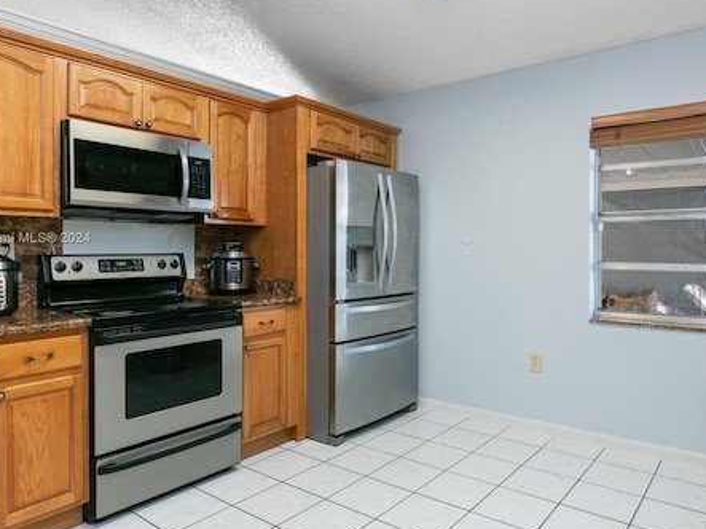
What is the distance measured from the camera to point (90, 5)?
8.21ft

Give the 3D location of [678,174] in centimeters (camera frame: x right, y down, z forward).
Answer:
(195, -54, 281)

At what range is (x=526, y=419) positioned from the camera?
3.19m

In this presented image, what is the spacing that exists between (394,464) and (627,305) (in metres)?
1.74

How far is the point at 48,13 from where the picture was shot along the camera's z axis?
2546mm

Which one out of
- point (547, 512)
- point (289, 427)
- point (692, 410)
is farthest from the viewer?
point (289, 427)

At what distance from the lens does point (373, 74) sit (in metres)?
3.35

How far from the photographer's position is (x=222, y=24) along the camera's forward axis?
8.84 feet

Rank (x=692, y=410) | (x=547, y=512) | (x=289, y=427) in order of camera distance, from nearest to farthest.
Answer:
(x=547, y=512)
(x=692, y=410)
(x=289, y=427)

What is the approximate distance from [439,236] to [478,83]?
1.10 metres

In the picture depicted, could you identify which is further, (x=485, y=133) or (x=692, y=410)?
(x=485, y=133)

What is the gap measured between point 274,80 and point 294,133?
69cm

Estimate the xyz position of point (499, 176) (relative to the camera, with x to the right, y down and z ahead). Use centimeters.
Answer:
(99, -60, 325)

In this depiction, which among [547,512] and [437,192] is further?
[437,192]

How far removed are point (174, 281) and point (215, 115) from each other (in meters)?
0.99

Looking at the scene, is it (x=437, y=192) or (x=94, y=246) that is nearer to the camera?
(x=94, y=246)

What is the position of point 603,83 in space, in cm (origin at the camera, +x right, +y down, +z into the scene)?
(150, -108, 281)

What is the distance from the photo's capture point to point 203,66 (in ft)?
10.6

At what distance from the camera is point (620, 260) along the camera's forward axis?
9.70 feet

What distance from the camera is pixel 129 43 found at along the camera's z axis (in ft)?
9.48

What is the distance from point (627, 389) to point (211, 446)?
7.56 feet

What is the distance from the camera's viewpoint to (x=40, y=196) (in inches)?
92.2

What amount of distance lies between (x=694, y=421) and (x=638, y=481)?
0.51 m
